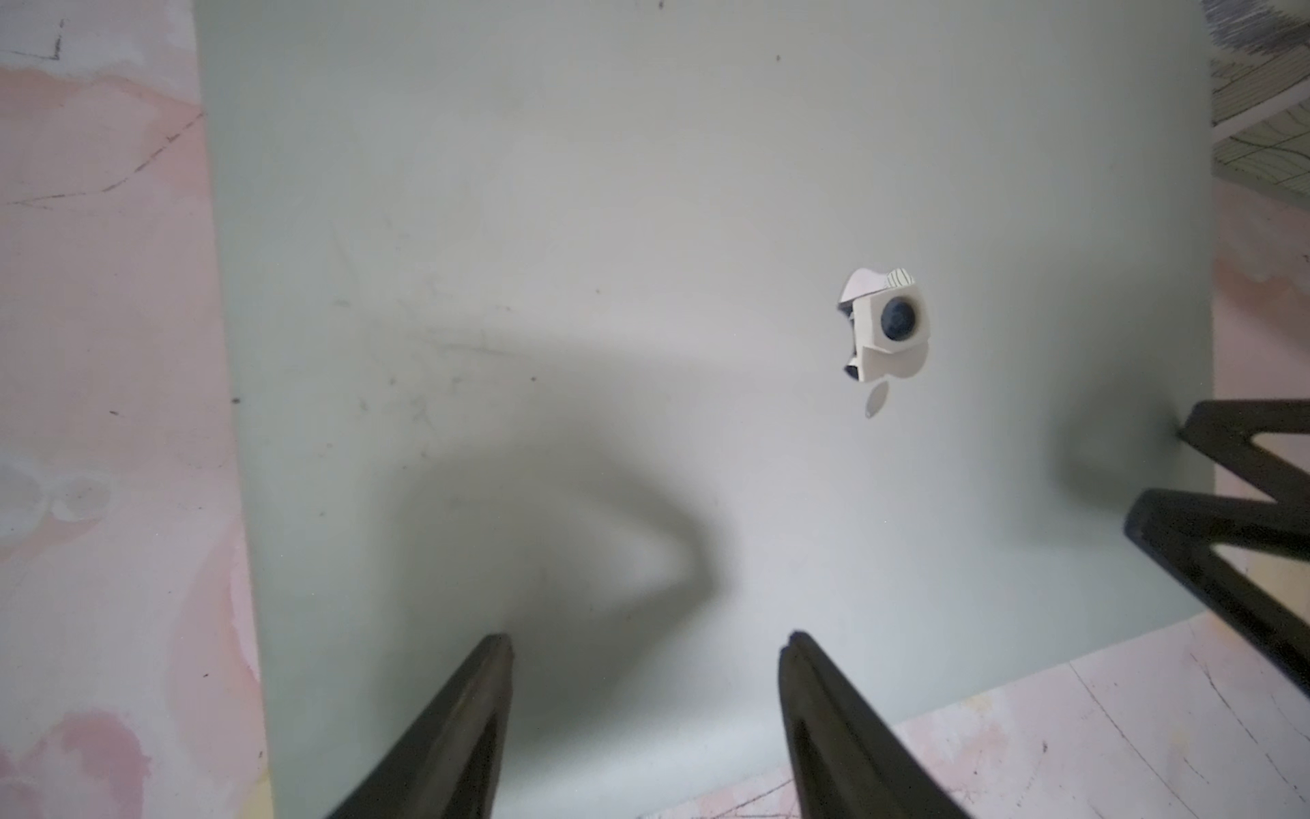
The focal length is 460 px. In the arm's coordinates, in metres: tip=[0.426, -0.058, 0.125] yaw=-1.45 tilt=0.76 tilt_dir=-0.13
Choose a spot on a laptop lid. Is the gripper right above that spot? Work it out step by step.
Laptop lid: at (568, 285)
Where the gripper would land: (635, 645)
Error right in the image: about -0.019 m
Error up in the image: about 0.073 m
Image right, in the arm's axes = (cos(yaw), sin(yaw)) = (cos(-1.45), sin(-1.45)) = (0.121, -0.993)
Image up, in the arm's axes = (-sin(yaw), cos(yaw)) = (0.993, 0.121)
Move = error right * image right + error up * image up = -0.019 * (0.121, -0.993) + 0.073 * (0.993, 0.121) = (0.070, 0.028) m
Goal = tip + move = (0.426, -0.058) + (0.070, 0.028) = (0.496, -0.030) m
Length of the move = sqrt(0.070^2 + 0.028^2) = 0.075 m
Lined up (within 0.02 m)? 0.075 >= 0.02, so no
